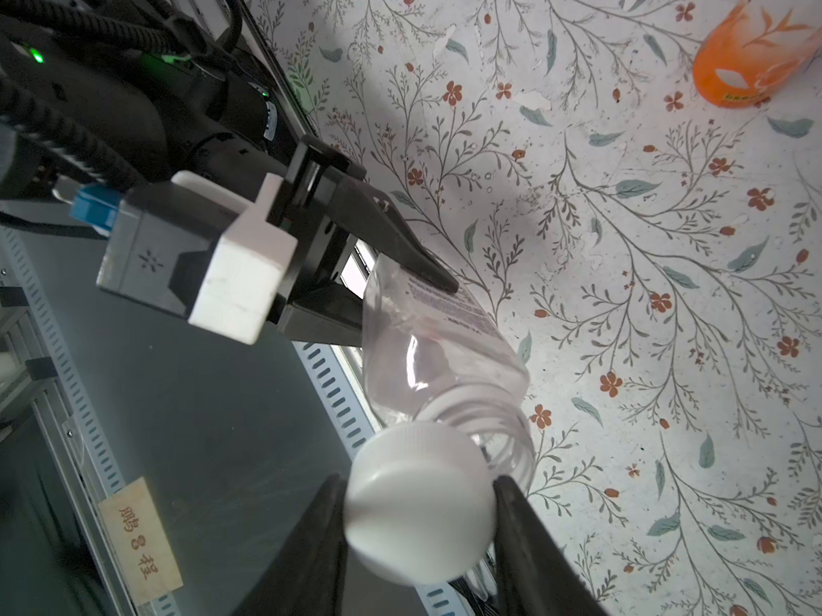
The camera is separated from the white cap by 3.1 in.
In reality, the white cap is 1.4 in wide.
